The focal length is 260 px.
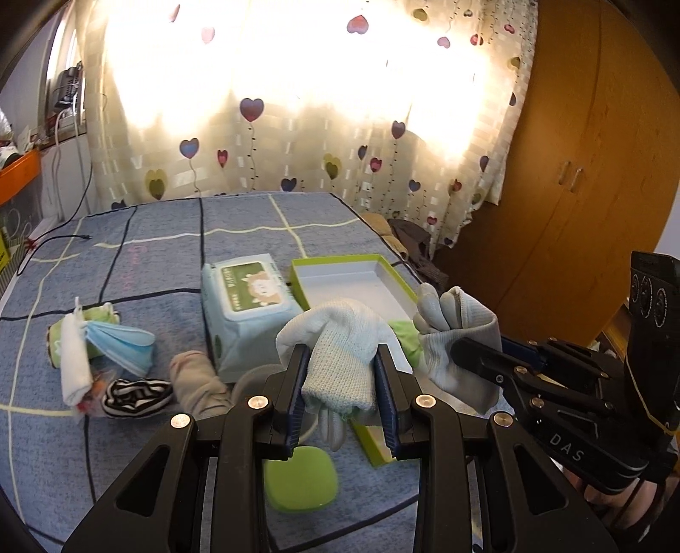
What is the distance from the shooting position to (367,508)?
6.62 inches

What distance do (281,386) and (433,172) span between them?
0.944 meters

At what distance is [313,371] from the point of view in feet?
0.308

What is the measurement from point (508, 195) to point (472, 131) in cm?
28.2

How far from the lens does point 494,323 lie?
0.445ft

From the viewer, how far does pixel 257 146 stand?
22.94 inches

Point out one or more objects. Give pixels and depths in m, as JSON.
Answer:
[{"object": "striped black-and-white sock", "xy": [136, 395], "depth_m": 0.171}, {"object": "grey glove", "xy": [455, 331], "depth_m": 0.148}, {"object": "beige sock", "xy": [195, 383], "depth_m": 0.185}, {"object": "pale green knit glove", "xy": [341, 340], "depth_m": 0.107}, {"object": "shallow green-rimmed box", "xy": [361, 272], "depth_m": 0.427}, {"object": "green lid", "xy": [302, 479], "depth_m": 0.140}]

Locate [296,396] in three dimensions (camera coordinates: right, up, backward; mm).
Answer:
(-14, -38, -84)

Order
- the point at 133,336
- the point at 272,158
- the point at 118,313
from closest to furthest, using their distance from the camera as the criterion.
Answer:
the point at 133,336, the point at 118,313, the point at 272,158

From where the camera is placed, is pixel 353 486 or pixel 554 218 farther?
pixel 554 218

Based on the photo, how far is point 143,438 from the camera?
0.529ft

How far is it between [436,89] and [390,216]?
524mm

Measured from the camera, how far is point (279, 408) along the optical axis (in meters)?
0.076

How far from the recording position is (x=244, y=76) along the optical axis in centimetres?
44.3

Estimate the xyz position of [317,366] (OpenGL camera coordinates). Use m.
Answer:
(-0.008, -0.031, -0.096)

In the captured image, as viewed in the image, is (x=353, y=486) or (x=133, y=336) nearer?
(x=353, y=486)

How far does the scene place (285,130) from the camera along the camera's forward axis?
21.95 inches

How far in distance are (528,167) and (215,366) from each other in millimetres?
1084
